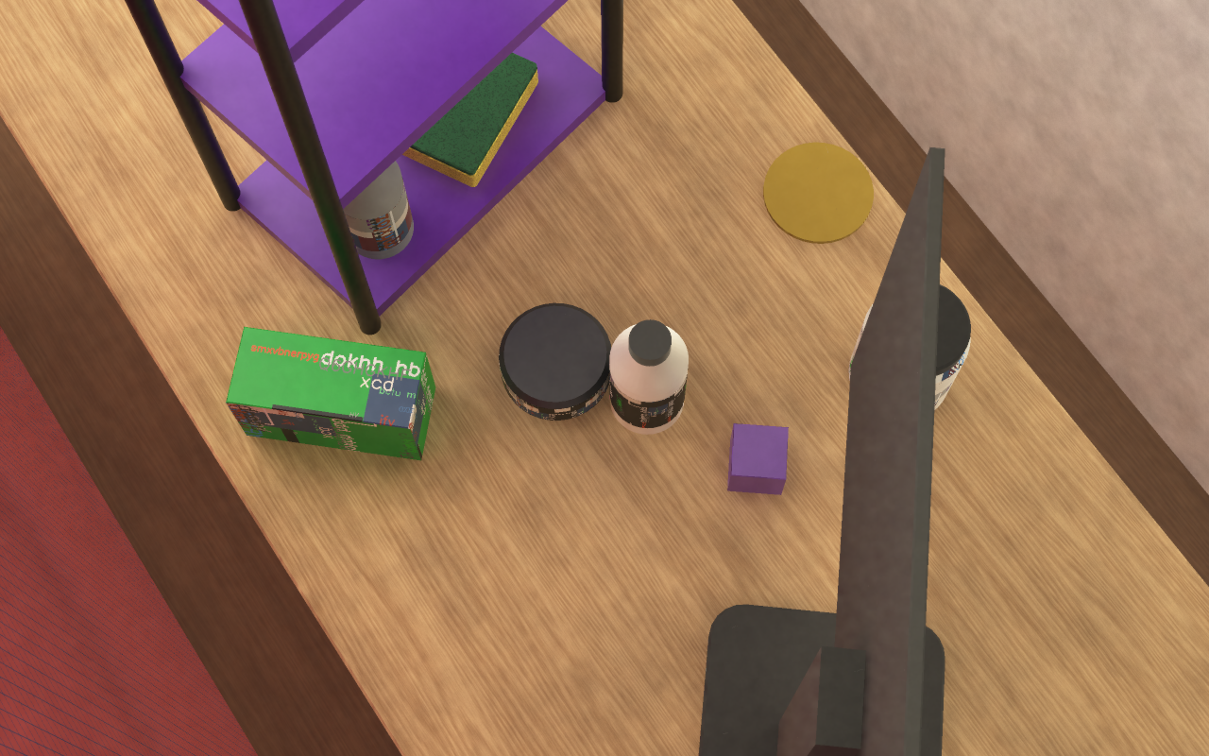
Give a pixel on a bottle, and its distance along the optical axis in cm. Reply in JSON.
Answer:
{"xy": [648, 377], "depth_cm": 122.8}

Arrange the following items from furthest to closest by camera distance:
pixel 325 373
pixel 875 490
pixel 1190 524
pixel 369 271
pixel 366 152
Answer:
1. pixel 1190 524
2. pixel 369 271
3. pixel 325 373
4. pixel 366 152
5. pixel 875 490

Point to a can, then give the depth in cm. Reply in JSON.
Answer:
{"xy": [555, 361], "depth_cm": 130.3}

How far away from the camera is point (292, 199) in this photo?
137.3 centimetres

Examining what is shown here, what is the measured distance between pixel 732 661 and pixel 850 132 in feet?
3.296

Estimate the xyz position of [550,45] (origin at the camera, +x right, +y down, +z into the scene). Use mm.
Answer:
(-44, -270, 1419)

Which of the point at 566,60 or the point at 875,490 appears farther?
the point at 566,60

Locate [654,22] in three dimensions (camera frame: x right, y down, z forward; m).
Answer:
(0.041, -0.294, 1.443)

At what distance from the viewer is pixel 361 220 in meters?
1.289

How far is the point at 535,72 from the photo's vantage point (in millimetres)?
1383

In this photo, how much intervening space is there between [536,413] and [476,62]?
0.890 feet

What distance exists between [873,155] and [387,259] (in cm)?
89.9

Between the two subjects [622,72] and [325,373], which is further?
[622,72]

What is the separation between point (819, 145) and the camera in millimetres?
1399

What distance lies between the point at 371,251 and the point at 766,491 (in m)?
0.353

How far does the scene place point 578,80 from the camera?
1408mm

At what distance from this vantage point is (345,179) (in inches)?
45.89

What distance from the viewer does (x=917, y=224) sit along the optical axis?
3.098ft

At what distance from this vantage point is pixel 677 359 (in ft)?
4.052
